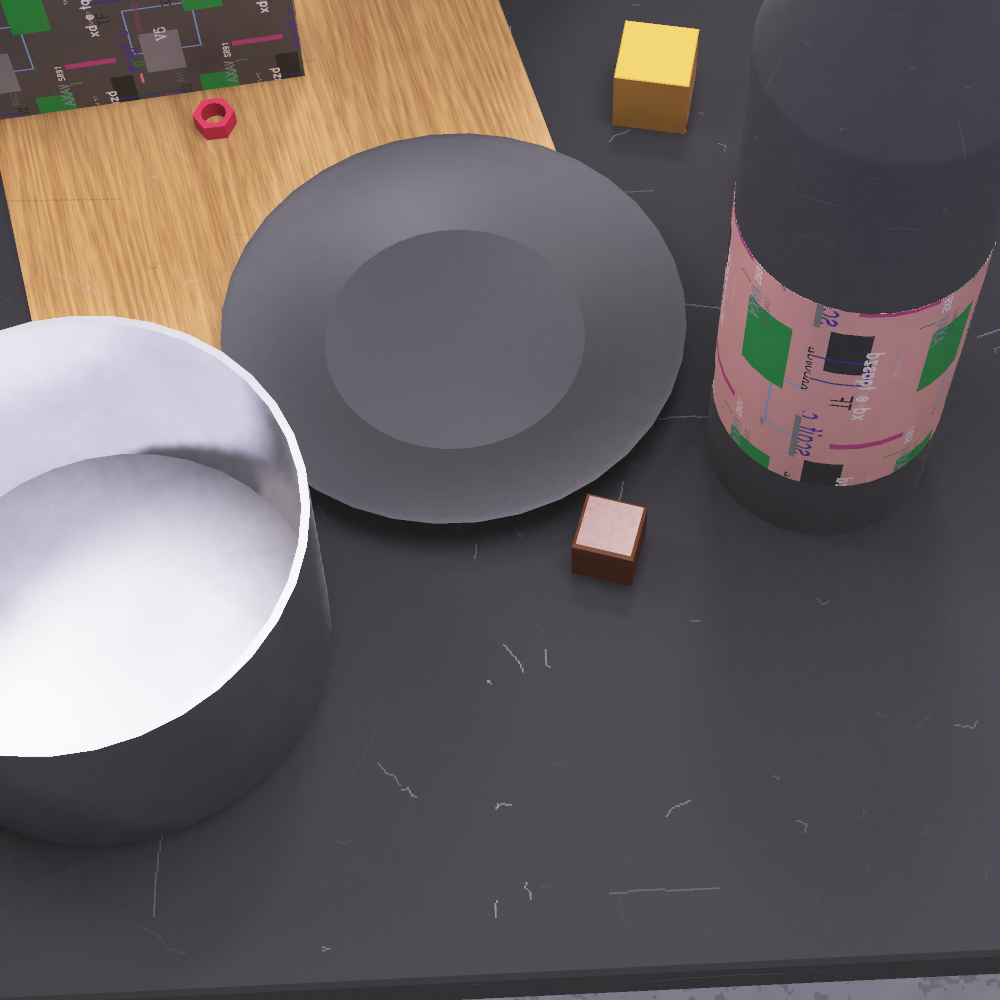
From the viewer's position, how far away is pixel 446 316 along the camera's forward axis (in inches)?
32.68

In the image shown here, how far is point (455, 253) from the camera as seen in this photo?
0.84 metres

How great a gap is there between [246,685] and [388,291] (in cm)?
22.6

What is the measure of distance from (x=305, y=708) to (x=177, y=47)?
0.31 meters

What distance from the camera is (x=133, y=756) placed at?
66.0 cm

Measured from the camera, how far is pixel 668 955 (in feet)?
2.32

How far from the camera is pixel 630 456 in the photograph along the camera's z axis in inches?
31.63

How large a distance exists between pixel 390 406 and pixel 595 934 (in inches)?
9.03

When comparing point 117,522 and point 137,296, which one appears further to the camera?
point 137,296

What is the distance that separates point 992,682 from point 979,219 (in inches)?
8.20

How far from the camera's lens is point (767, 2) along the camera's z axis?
0.60 meters

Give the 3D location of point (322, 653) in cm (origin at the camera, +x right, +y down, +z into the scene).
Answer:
(-6.6, 5.7, 74.6)

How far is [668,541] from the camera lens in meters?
0.79

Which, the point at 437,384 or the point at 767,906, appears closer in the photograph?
the point at 767,906

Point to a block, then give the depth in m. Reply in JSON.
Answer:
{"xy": [655, 77], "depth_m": 0.854}

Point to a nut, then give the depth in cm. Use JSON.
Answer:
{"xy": [214, 110], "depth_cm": 88.6}

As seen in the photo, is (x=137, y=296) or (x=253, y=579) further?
(x=137, y=296)

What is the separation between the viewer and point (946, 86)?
1.861ft

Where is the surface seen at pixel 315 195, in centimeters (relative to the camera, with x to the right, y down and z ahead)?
(-7.8, -12.8, 84.7)
